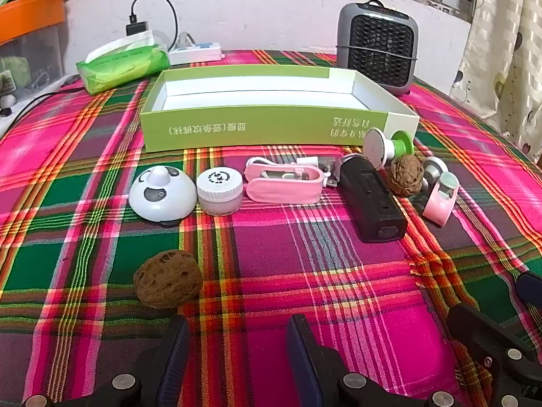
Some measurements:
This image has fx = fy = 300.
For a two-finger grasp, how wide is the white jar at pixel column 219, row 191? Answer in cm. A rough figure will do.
That'd be about 3 cm.
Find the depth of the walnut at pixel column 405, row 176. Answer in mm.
178 mm.
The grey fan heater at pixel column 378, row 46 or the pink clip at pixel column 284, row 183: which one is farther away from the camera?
The grey fan heater is the farther one.
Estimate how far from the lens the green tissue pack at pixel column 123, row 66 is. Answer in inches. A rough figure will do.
That's 15 in.
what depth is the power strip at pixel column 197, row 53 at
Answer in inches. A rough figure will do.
That's 18 in.
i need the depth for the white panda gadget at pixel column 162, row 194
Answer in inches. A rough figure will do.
Close to 7 in.
